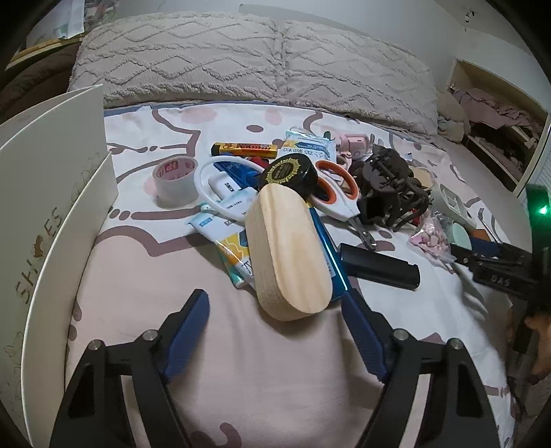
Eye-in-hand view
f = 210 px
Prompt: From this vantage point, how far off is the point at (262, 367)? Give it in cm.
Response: About 10 centimetres.

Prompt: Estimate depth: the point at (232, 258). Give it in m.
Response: About 0.13 metres.

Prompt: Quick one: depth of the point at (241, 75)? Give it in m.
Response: About 0.41 metres.

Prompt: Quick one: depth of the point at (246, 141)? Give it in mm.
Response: About 255 millimetres.

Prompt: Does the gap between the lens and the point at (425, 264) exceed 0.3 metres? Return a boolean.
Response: False

